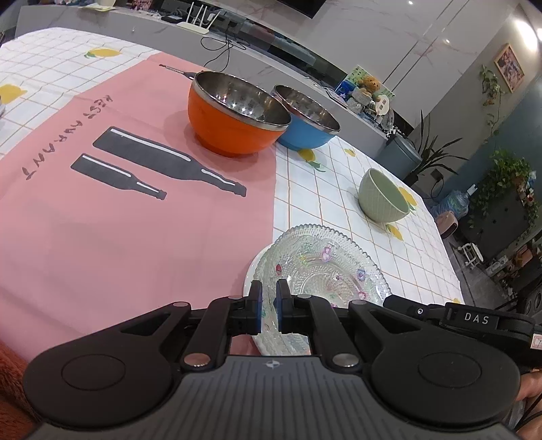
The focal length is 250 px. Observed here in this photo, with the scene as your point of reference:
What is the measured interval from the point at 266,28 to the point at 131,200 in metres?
1.674

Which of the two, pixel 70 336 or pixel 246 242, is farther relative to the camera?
pixel 246 242

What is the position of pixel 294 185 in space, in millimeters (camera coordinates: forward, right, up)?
(340, 32, 54)

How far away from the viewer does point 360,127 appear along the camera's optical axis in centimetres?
151.2

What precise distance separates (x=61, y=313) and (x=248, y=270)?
0.148 m

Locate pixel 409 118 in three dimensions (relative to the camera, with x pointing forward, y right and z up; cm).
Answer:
(166.2, 109.8, 84.8)

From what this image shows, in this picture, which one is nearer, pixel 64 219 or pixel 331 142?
pixel 64 219

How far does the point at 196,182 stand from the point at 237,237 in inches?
2.89

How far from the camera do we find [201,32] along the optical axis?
110.4 cm

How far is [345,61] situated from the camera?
55.63 inches

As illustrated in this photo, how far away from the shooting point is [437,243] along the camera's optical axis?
0.541 meters

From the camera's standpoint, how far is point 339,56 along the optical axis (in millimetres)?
1390

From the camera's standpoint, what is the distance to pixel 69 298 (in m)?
0.121

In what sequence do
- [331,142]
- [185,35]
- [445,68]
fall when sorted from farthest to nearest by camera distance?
[445,68]
[185,35]
[331,142]

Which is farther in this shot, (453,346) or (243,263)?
(243,263)

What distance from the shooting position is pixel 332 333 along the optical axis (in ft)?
0.234

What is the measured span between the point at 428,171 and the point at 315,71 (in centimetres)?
136.8

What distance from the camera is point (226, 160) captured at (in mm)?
295

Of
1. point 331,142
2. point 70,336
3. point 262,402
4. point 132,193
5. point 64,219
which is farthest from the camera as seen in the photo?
point 331,142

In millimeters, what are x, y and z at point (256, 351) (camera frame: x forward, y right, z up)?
(163, -10, -89)

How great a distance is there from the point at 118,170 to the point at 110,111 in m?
0.112

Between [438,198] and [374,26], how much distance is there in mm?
1758

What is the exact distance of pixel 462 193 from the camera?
6.401 feet
